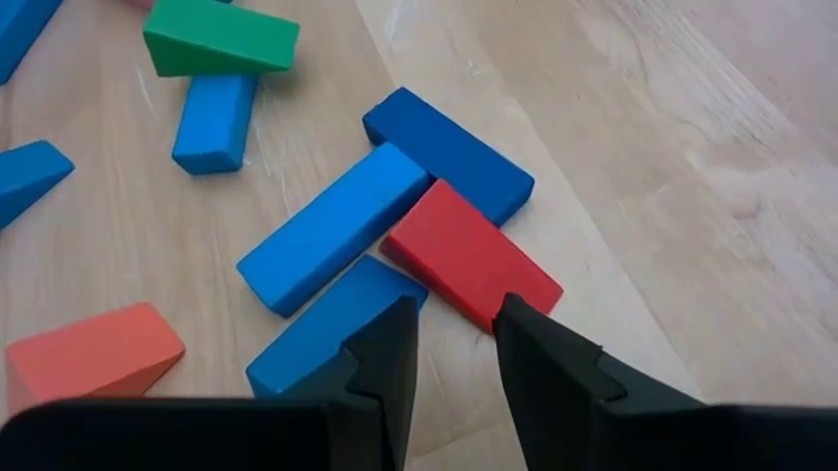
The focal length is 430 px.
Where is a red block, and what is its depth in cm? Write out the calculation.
Pixel: (443, 242)
Edge pixels: (445, 298), (503, 234)
Span in the image = √((503 − 445)² + (298 − 234)²) = 86 px
Real span ≈ 3.0 cm
Distance = focal length × real span / span in the image = 430 × 3.0 / 86 = 15.0 cm
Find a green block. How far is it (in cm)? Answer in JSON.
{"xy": [211, 38], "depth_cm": 18.3}
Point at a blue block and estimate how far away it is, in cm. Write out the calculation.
Pixel: (350, 215)
Edge pixels: (257, 295), (412, 162)
Span in the image = √((412 − 257)² + (295 − 162)²) = 204 px
Real span ≈ 7.4 cm
Distance = focal length × real span / span in the image = 430 × 7.4 / 204 = 15.6 cm
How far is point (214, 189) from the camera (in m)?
0.185
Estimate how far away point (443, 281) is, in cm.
14.0
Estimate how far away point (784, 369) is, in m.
0.133
